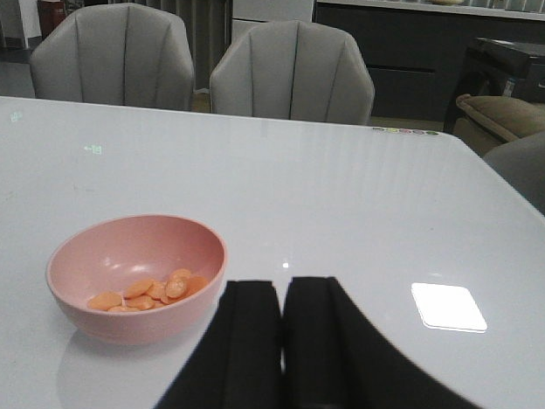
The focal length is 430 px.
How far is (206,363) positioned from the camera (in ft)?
0.281

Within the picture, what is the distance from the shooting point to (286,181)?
0.622 m

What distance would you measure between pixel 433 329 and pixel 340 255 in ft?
0.402

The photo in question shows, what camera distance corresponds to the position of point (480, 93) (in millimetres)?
1713

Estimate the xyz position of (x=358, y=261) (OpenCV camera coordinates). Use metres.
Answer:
(0.091, 0.060, 0.456)

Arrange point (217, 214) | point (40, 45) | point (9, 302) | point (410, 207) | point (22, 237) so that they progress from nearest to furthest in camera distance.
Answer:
point (9, 302)
point (22, 237)
point (217, 214)
point (410, 207)
point (40, 45)

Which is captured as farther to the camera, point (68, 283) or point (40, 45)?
point (40, 45)

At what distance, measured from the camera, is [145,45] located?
1.272 m

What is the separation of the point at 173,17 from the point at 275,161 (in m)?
0.819

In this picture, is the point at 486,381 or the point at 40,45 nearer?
the point at 486,381

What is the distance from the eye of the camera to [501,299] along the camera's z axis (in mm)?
418

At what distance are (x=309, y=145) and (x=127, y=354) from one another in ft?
1.686

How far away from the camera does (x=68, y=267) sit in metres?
0.340

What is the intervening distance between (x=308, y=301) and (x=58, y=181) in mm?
553

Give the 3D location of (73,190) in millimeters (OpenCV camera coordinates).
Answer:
(-255, -18, 556)

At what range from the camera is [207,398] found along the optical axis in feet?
0.248

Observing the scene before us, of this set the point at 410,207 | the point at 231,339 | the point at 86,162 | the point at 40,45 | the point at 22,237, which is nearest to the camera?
the point at 231,339

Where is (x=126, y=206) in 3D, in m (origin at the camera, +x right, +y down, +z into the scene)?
(-0.179, 0.003, 0.528)

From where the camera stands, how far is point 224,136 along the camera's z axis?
30.47 inches

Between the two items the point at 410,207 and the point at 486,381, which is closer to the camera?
the point at 486,381

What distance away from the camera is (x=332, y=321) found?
0.338ft

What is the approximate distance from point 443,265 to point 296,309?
39.7 cm
